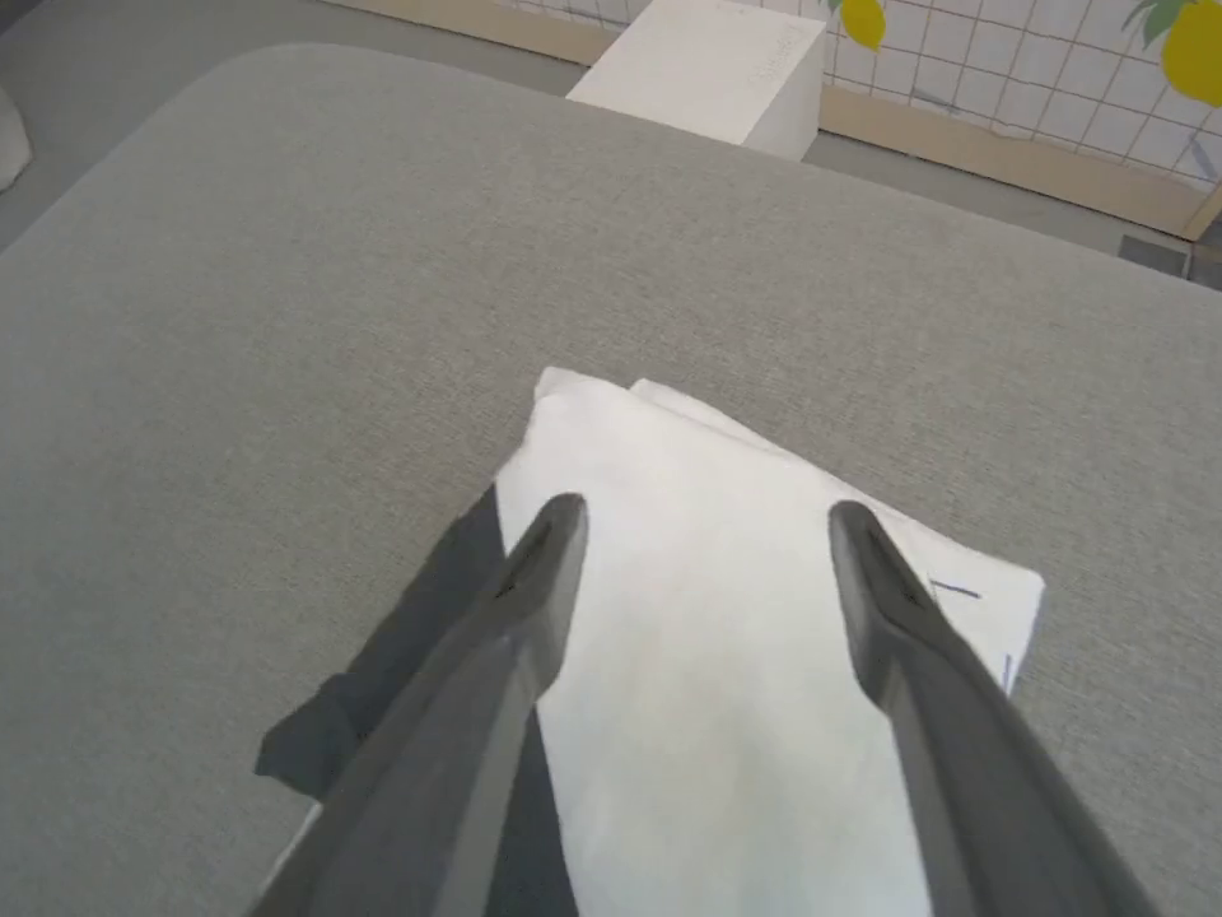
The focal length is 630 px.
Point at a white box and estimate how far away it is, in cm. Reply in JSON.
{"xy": [713, 65], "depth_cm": 69.7}
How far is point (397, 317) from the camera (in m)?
0.288
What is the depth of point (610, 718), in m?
0.190
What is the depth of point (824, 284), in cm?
27.6
